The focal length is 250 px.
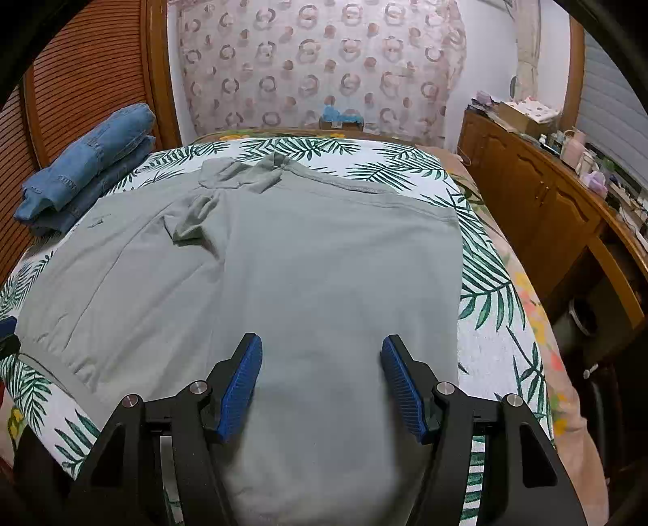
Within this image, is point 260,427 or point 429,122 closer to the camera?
point 260,427

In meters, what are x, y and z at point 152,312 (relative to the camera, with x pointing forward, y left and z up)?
(0.119, 0.089, -0.016)

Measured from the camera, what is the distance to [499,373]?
94 mm

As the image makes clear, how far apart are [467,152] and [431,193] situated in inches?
81.11

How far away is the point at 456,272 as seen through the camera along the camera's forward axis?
0.135 metres

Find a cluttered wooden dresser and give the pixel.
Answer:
[546, 202]

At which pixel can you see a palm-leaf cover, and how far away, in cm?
(490, 323), 11.3 cm

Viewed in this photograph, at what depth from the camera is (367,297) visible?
4.99 inches

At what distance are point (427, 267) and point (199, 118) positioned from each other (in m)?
2.551

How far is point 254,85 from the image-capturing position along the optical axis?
5.409 feet

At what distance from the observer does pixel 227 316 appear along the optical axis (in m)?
0.120

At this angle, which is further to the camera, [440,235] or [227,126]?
[227,126]

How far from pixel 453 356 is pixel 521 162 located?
1.666 metres

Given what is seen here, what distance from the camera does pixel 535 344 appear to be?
10.2 centimetres

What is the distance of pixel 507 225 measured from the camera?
1267mm

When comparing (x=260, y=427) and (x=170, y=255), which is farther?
(x=170, y=255)

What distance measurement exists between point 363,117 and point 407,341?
2192 mm

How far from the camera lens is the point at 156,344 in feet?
0.352

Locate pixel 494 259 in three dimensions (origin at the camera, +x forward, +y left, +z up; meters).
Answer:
(0.146, -0.120, 0.015)
